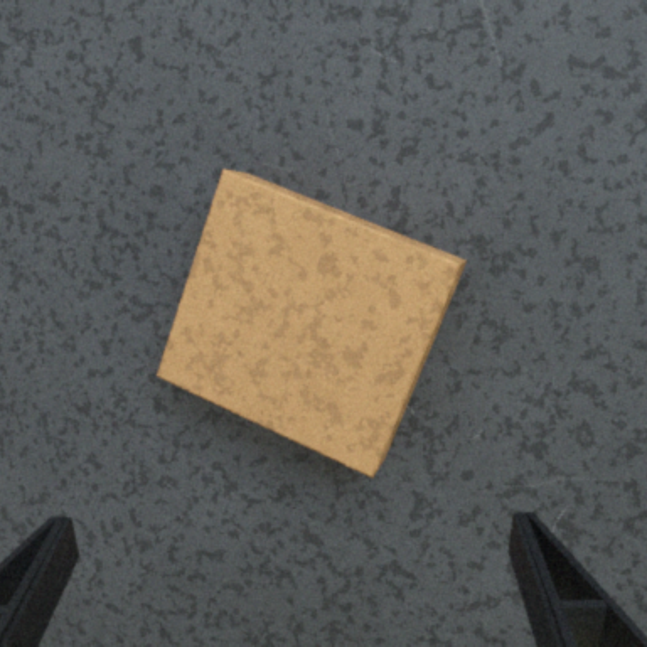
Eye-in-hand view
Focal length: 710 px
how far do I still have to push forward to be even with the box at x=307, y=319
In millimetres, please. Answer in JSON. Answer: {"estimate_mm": 83}
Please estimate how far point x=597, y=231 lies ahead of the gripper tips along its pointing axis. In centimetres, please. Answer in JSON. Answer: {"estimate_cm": 9.0}
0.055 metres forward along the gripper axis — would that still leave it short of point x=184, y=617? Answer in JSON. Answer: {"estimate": true}
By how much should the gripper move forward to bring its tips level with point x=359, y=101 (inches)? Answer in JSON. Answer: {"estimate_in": 4.7}
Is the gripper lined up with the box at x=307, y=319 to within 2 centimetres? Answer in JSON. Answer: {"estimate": true}
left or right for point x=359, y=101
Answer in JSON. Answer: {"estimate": "right"}
